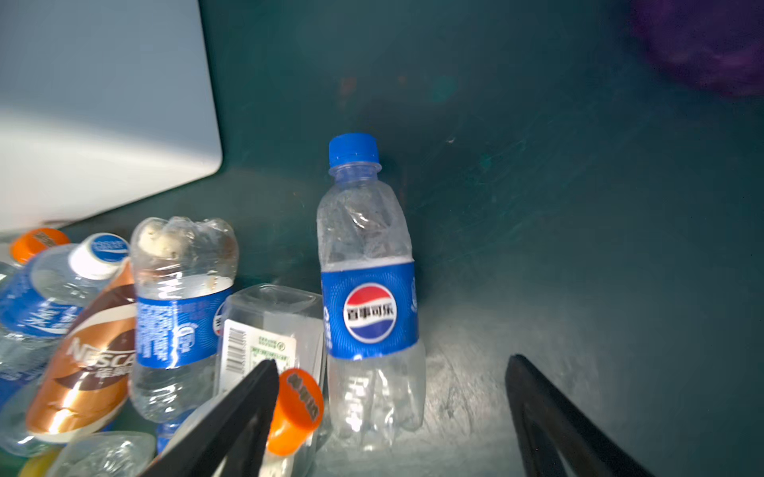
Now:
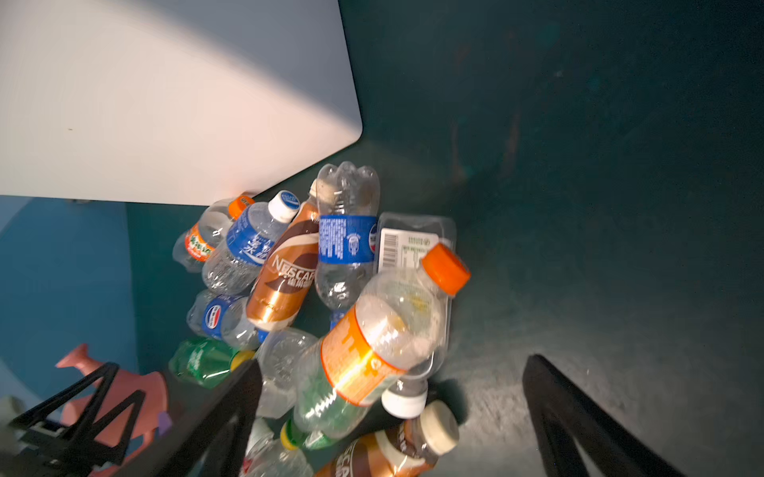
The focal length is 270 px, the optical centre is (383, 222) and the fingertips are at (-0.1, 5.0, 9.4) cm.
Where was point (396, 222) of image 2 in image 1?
[245, 313]
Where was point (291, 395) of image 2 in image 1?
out of view
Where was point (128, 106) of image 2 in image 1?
out of view
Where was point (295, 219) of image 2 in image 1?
[113, 281]
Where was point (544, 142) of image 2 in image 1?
[432, 221]
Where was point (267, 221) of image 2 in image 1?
[68, 281]
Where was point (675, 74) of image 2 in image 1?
[560, 171]
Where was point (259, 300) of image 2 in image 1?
[46, 403]
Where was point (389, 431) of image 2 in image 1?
out of view
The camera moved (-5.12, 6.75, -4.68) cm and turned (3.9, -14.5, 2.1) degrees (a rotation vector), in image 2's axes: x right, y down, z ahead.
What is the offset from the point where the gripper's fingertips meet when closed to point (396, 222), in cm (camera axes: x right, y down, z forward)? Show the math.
Same point in image 1: (245, 313)
Lens distortion: small
Without the rotation = (245, 313) rotated by (-3.9, 14.5, -2.1) degrees = (324, 328)
Disparity in y = 328 - 222 = 106 px
Pixels from centre = 328 - 222 = 106 px
Depth = (focal length * move down - pixels from centre * move ahead) / disparity = (270 * 6.75 - 106 * (-4.68)) / 106 = (1822.5 - (-496.08)) / 106 = 2318.58 / 106 = 21.9 cm
Right of the camera = (x - centre x) * depth / focal length = (396 - 383) * 21.9 / 270 = 1.1 cm
Down from the camera = (y - centre y) * depth / focal length = (222 - 222) * 21.9 / 270 = 0.0 cm
Offset = (right, down, depth) - fingertips = (1.1, 0.0, 21.9) - (-0.1, 5.0, 9.4) = (1.2, -5.0, 12.5) cm
Would the fingertips close on that exact spot? no
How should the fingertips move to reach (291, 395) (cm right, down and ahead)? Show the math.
Same point in image 1: out of view, so can't triangulate
Depth ~ 28.0 cm
Right of the camera ~ -9.6 cm
Down from the camera ~ 16.9 cm
Offset = (right, down, depth) - fingertips = (-9.6, 16.9, 28.0) - (-0.1, 5.0, 9.4) = (-9.5, 11.9, 18.6) cm
Would the fingertips close on that exact spot? no
